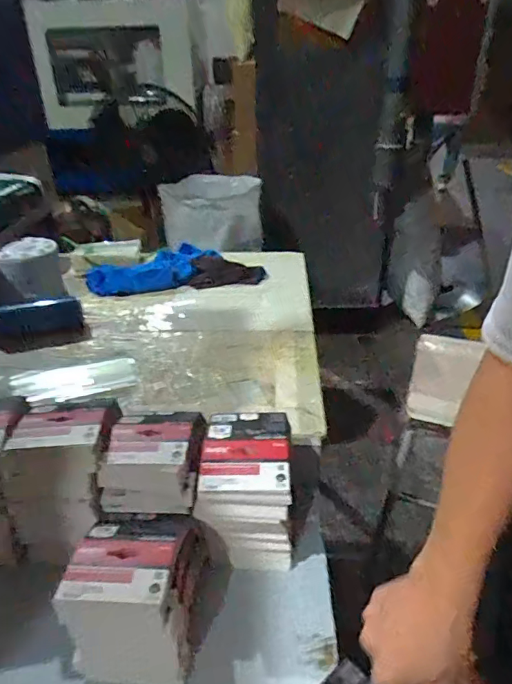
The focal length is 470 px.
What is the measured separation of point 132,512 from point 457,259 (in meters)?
2.285

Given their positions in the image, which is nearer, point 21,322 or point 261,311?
point 21,322

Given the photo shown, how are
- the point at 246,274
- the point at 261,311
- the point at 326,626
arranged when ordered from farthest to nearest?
the point at 246,274 → the point at 261,311 → the point at 326,626

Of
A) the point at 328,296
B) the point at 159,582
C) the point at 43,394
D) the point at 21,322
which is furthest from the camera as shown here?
the point at 328,296

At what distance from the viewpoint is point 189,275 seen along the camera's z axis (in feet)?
3.687

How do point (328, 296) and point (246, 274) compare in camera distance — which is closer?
point (246, 274)

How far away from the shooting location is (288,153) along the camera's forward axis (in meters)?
1.485

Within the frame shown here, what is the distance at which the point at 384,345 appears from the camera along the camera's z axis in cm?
222.7

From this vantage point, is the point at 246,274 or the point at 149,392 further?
the point at 246,274

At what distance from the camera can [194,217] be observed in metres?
1.711

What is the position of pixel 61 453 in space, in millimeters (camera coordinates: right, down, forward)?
(-220, 126, 531)

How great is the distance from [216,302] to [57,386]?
1.326 feet

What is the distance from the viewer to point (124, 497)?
1.760 feet

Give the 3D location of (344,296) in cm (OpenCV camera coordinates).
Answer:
(40.3, -20.5, 213.1)

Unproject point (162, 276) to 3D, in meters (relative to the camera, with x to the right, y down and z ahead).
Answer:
(-0.220, -0.155, 1.101)

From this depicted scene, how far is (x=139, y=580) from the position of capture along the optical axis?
0.441 meters

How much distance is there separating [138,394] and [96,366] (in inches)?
4.49

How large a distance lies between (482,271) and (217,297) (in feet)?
6.396

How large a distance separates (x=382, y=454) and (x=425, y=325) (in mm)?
1029

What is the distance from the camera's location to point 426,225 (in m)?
2.192

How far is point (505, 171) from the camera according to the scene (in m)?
2.358

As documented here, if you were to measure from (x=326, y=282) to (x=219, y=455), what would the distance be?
5.252 ft

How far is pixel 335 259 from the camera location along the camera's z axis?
200.5 centimetres
